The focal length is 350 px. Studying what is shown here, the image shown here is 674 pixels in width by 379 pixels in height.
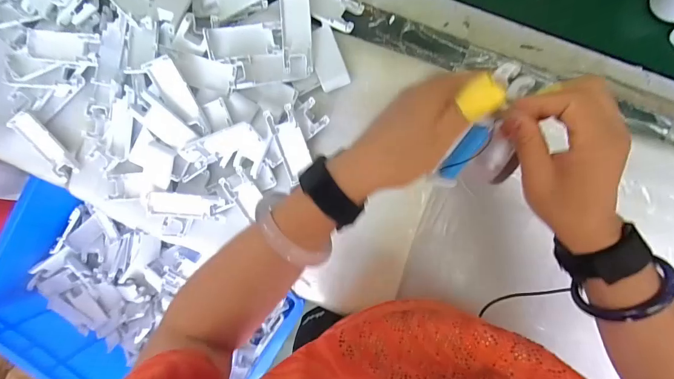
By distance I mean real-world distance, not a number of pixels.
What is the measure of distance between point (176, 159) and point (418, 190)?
0.325 m

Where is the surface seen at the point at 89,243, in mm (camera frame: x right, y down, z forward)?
(-507, 110, 724)

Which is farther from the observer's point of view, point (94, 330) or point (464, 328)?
point (94, 330)

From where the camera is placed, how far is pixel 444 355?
25.2 cm

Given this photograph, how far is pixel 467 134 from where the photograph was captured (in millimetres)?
285

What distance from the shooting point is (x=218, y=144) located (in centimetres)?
47.9

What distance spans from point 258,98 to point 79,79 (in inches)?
10.20

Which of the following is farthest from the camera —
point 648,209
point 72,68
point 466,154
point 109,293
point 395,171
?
point 109,293

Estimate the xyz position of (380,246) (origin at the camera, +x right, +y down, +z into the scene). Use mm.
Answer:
(60, 79, 489)

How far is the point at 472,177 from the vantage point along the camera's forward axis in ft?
1.509

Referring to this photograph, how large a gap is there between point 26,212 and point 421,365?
746mm

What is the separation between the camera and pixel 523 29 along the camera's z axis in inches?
17.54

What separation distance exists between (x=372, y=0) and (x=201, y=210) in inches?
14.66

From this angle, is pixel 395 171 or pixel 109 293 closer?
pixel 395 171

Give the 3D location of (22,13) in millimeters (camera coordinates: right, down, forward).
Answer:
(-461, -258, 517)

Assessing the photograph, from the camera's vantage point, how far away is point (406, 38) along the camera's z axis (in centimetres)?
47.2

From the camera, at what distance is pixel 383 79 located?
0.460 metres

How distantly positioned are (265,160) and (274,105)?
0.076 metres

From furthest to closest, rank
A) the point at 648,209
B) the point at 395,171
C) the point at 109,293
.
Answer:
1. the point at 109,293
2. the point at 648,209
3. the point at 395,171

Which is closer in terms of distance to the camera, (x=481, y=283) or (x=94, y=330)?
(x=481, y=283)

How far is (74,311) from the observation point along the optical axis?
74.1 centimetres

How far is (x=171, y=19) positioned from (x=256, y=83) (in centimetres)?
13.4

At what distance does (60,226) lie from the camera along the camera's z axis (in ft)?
2.419
